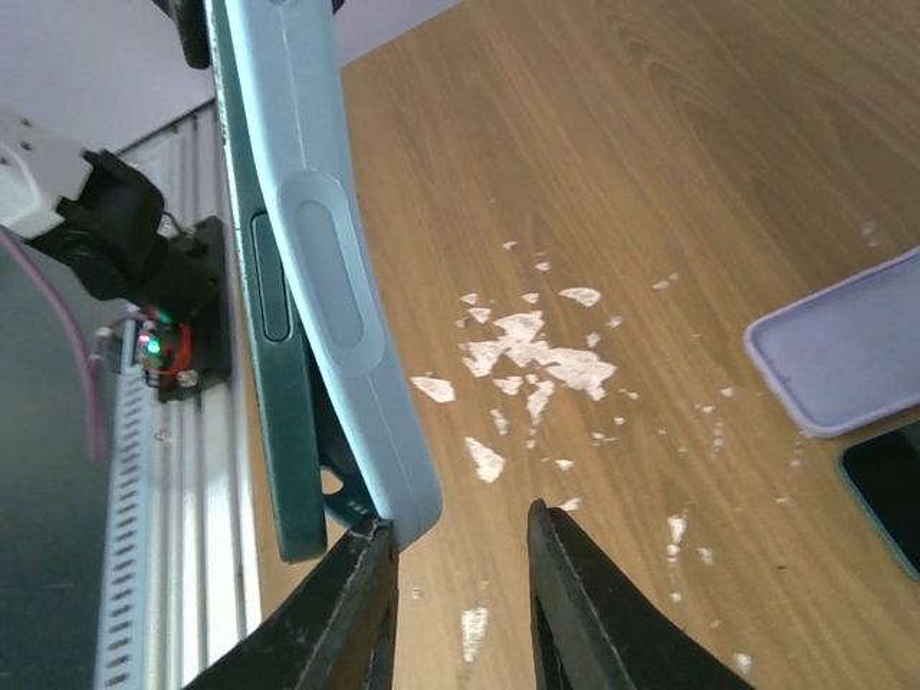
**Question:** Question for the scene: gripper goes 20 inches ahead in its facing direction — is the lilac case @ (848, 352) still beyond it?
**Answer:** Nope.

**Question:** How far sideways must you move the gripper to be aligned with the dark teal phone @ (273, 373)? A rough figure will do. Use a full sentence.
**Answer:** Measured sideways from the fingers, the position of the dark teal phone @ (273, 373) is 1 inch to the left.

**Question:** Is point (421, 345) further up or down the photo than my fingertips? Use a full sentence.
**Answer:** Point (421, 345) is further up in the photo.

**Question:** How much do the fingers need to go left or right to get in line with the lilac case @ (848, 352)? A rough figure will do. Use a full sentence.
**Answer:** Lining my fingers up with the lilac case @ (848, 352) takes a sideways move of 8 inches to the right.

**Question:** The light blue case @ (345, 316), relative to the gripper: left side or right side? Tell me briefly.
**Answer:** The light blue case @ (345, 316) lies to the gripper's left.

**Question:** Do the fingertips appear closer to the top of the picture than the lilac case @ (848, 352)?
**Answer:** Nope.

